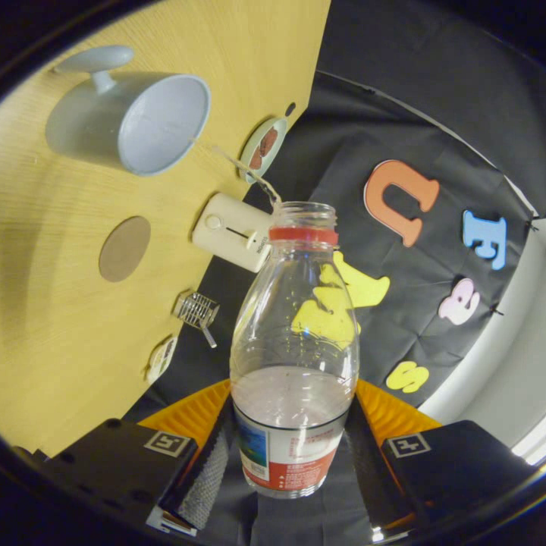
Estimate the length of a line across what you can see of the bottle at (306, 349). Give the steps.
Actual size: about 5.6 cm
Opposite edges: (230, 349), (358, 349)
Size in the image = 358 - 230 = 128 px
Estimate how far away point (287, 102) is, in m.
0.470
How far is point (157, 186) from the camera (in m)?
0.290
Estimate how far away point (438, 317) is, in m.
0.983
